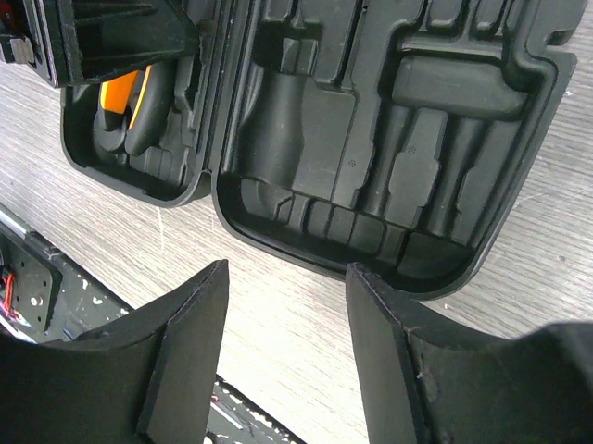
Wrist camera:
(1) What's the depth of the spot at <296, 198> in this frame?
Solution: Along the camera's viewing axis, the spot at <296, 198> is 19.2 cm out.
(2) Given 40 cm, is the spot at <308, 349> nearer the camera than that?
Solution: Yes
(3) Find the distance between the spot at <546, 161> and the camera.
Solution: The z-distance from the camera to the spot at <546, 161> is 15.7 cm.
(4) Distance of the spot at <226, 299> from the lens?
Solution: Along the camera's viewing axis, the spot at <226, 299> is 14.5 cm out.
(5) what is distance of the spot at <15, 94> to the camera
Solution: From the viewpoint of this photo, the spot at <15, 94> is 34.8 cm away.
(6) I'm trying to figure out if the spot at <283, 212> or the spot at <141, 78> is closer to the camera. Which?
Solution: Between the spot at <283, 212> and the spot at <141, 78>, the one closer to the camera is the spot at <283, 212>.
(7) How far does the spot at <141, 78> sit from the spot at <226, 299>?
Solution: The spot at <226, 299> and the spot at <141, 78> are 16.9 cm apart.
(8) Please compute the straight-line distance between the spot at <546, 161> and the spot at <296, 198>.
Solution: The estimated distance from the spot at <296, 198> to the spot at <546, 161> is 11.5 cm.
